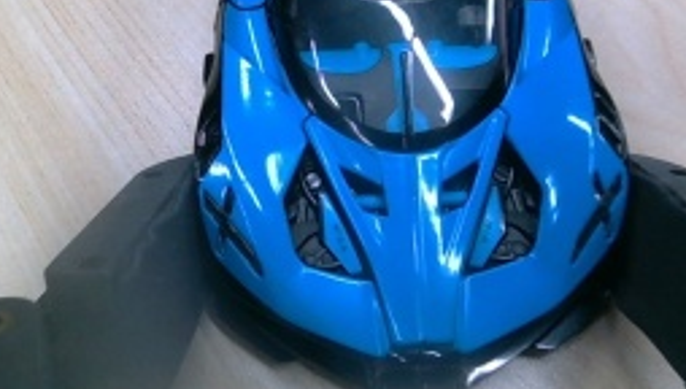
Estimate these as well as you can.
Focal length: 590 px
The depth of the point at x=463, y=220 is 3.0 inches.
Of the point at x=122, y=168 and the point at x=428, y=312, nearest the camera position is the point at x=428, y=312.
Seen from the camera, the point at x=627, y=255 lies at a depth of 3.3 inches.
The car @ x=406, y=90 sits 3.2 inches from the camera.
Relative to the camera, the point at x=217, y=341 sits at a depth of 3.9 inches.
The point at x=398, y=12 appears at a camera distance of 3.3 inches.
Along the camera's viewing axis, the point at x=352, y=109 is 3.3 inches out.
